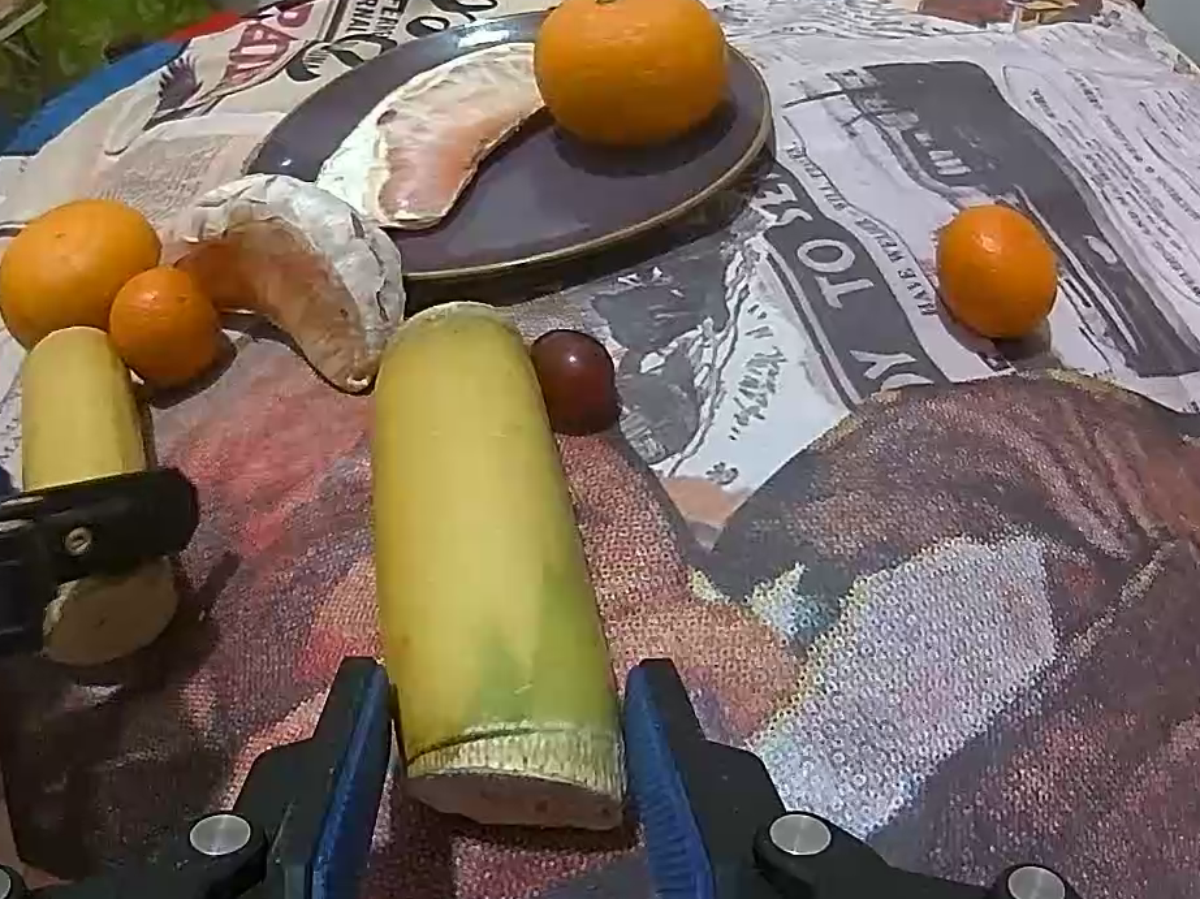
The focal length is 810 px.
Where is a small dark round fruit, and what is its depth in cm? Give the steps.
Pixel: (575, 379)
Opposite edges: (563, 329), (595, 434)
Apparent size = sqrt((595 - 563)^2 + (434 - 329)^2) = 110 px
True size ≈ 2.5 cm
Depth = focal length * true size / apparent size = 810 * 2.5 / 110 = 18.4 cm
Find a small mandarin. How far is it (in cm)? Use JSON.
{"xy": [165, 324], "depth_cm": 21.9}
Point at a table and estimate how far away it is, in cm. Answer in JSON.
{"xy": [1109, 539], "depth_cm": 13.6}
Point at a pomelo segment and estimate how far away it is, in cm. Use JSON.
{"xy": [445, 142], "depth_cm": 26.4}
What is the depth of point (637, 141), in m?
0.248
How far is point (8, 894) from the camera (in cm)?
6.3
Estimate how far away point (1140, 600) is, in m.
0.128
